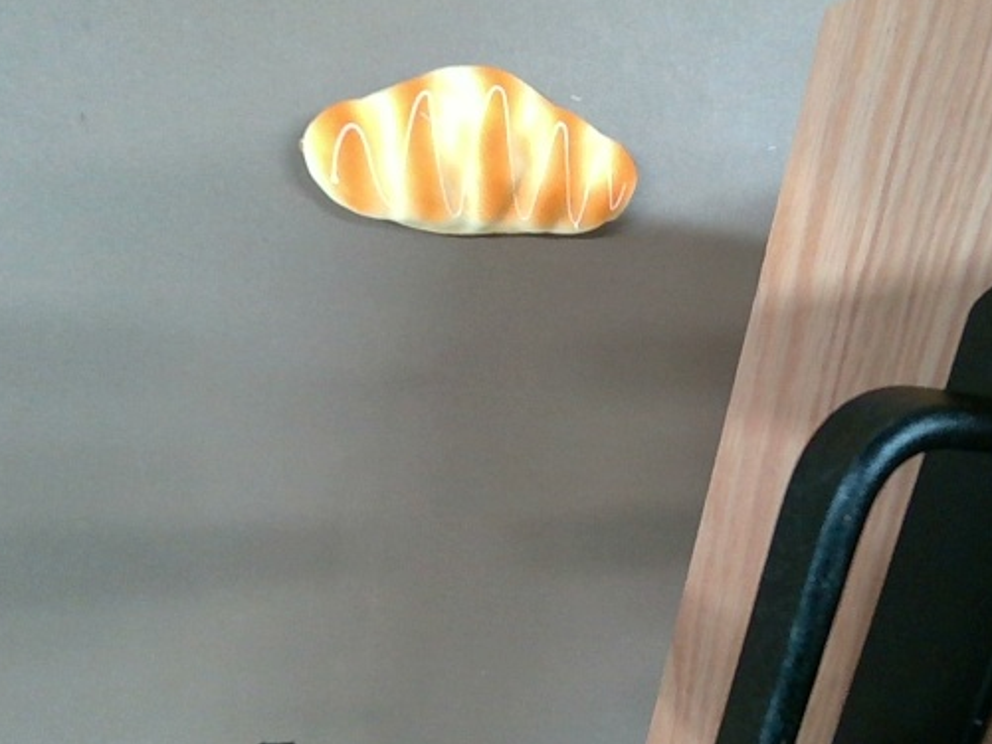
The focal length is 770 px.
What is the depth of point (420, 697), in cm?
40.1
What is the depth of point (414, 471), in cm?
36.2
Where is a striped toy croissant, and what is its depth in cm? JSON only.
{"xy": [470, 151], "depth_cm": 29.4}
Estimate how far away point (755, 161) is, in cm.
35.8
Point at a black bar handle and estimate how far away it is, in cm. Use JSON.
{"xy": [793, 622], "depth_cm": 11.1}
